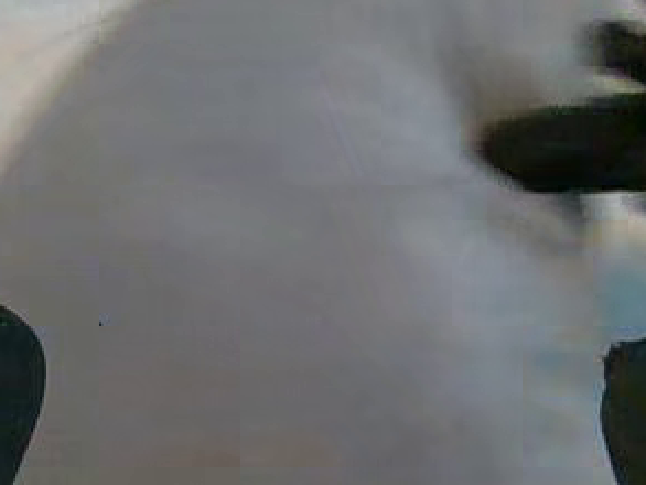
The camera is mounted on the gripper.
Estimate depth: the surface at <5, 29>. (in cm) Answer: The distance from the camera to the surface at <5, 29> is 63 cm.
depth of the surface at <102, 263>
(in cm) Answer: The range from the camera to the surface at <102, 263> is 25 cm.
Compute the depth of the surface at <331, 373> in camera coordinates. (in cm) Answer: Measured from the camera, the surface at <331, 373> is 22 cm away.
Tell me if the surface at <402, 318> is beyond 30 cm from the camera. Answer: No
